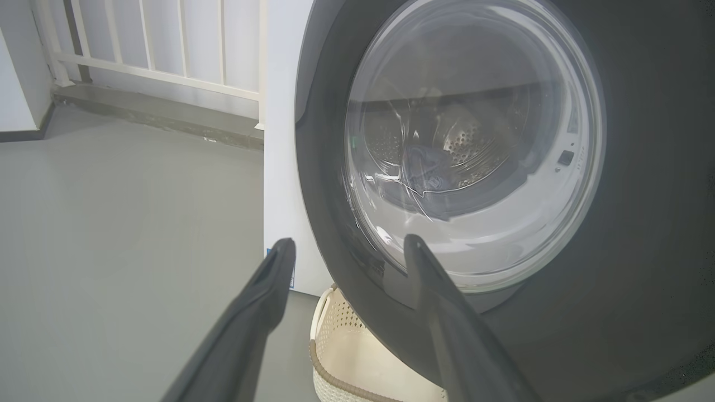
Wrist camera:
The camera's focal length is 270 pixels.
Prompt: Estimate the extra distance from the camera to the spot at pixel (219, 51) compared with the spot at pixel (174, 352). Answer in centimetres. No need to be exact. Digits only.
Response: 56

Prompt: Compare the spot at pixel (242, 237) with the spot at pixel (272, 371): which one is closer to the camera?
Response: spot at pixel (272, 371)

Prompt: Compute the depth of the spot at pixel (121, 118) in camera coordinates. Answer in centimetres. No need to be exact. Digits only.
Response: 120

Prompt: Depth of the spot at pixel (125, 280) from the viewer, in centimetres? No need to be exact. Digits only.
Response: 58

Prompt: What is the distance between the camera and the spot at pixel (219, 37), in centimetres? No need to be exact. Digits only.
Response: 101

Prompt: What is the true 3D distance from the spot at pixel (219, 51) to the spot at pixel (125, 280), in centimetres? No need to be exact. Digits only.
Response: 87

Prompt: Can you measure the spot at pixel (272, 371) to the spot at pixel (219, 37), in centimetres? No need to be exact. Digits only.
Response: 111

